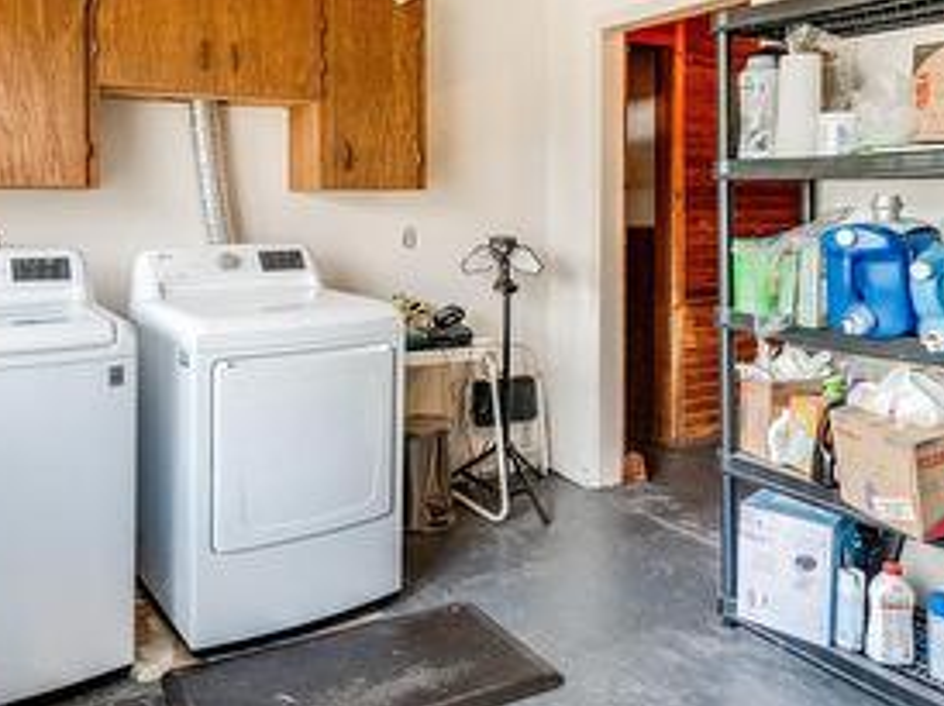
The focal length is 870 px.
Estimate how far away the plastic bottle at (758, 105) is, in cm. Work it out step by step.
Opposite edges: (758, 53), (754, 157)
Actual span ~ 31.6 cm
Apparent span = sqrt((758 - 754)**2 + (157 - 53)**2) = 104 px
Distance from the camera = focal length * actual span / apparent span = 870 * 31.6 / 104 = 264.3 cm
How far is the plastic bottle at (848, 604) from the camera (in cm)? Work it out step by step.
Opposite edges: (852, 565), (847, 653)
Actual span ~ 24.6 cm
Apparent span = sqrt((852 - 847)**2 + (653 - 565)**2) = 88 px
Distance from the camera = focal length * actual span / apparent span = 870 * 24.6 / 88 = 243.2 cm
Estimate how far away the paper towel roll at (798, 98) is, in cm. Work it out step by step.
Opposite edges: (802, 52), (797, 157)
Actual span ~ 31.1 cm
Apparent span = sqrt((802 - 797)**2 + (157 - 52)**2) = 105 px
Distance from the camera = focal length * actual span / apparent span = 870 * 31.1 / 105 = 257.7 cm
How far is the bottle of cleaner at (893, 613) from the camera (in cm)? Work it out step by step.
Opposite edges: (893, 559), (891, 667)
Actual span ~ 28.7 cm
Apparent span = sqrt((893 - 891)**2 + (667 - 559)**2) = 108 px
Distance from the camera = focal length * actual span / apparent span = 870 * 28.7 / 108 = 231.2 cm
